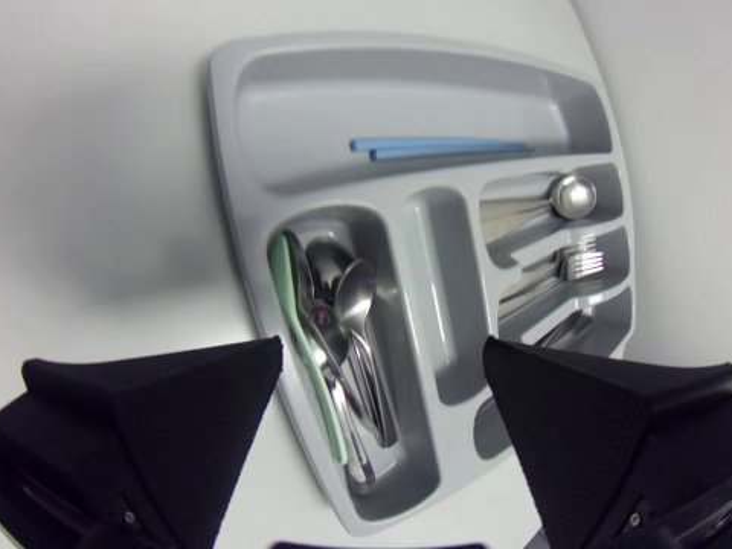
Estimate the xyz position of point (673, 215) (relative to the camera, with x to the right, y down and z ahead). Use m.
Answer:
(0.494, -0.088, 0.390)

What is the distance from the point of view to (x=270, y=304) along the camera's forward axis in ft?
0.47

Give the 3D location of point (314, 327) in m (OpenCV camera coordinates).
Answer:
(-0.026, 0.026, 0.171)

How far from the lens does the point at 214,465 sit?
0.07 m

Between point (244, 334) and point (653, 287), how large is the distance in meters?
0.64

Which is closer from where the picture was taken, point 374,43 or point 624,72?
point 374,43

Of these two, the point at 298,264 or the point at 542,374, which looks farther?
the point at 298,264

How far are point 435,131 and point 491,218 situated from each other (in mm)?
78

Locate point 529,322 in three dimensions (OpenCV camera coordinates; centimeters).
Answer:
(13.1, 4.0, 25.5)

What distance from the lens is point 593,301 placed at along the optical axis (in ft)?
0.90

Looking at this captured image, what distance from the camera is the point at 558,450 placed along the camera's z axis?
0.07 meters

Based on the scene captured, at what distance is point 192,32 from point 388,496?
308mm

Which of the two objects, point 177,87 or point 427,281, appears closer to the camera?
point 177,87

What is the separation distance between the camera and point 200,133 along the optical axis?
0.15 meters

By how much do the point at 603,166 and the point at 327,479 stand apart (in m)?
0.35

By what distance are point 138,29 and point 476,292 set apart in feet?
0.82

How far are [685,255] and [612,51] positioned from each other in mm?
361

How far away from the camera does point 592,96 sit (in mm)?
264

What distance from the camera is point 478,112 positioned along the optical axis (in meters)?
0.24

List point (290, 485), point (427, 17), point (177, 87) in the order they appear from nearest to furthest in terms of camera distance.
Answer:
1. point (177, 87)
2. point (290, 485)
3. point (427, 17)

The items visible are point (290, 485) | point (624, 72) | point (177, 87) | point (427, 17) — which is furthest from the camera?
point (624, 72)

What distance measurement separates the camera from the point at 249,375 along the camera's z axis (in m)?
0.09

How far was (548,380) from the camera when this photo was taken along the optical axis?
0.07 metres
